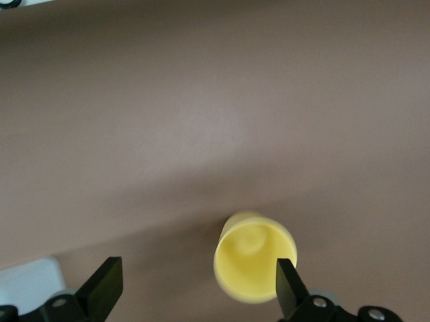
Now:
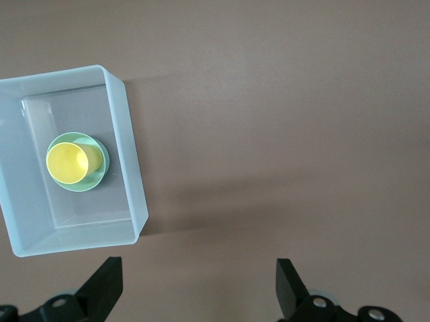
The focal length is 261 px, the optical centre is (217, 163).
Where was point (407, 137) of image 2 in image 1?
out of view
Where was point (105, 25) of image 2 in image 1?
[19, 174]
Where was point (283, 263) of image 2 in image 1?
on the gripper
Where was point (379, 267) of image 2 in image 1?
out of view
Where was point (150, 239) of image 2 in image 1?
out of view
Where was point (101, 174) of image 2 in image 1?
out of view
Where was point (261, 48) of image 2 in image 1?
[279, 175]
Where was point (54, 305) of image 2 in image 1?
on the gripper
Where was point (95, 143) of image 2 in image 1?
out of view
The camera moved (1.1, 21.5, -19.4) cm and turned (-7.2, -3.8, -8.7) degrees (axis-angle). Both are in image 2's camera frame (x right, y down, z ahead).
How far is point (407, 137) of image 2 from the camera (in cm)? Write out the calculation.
Same point in image 1: out of view, so can't triangulate
Depth by eye ≈ 53.2 cm
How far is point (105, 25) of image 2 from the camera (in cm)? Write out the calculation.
Same point in image 1: (19, 174)
Lens distortion: small
With the camera's turn undone = (19, 174) rotated by (7.2, 3.8, 8.7) degrees = (46, 114)
Parallax in y = 114 − 25 = 89 px
Pixels from centre = 114 − 163 = -49 px
Depth = (focal length × move down − pixels from centre × move ahead) / parallax = (261 × 21.5 − (-49) × (-19.4)) / 89 = (5611.5 − 950.6) / 89 = 4660.9 / 89 = 52.4 cm
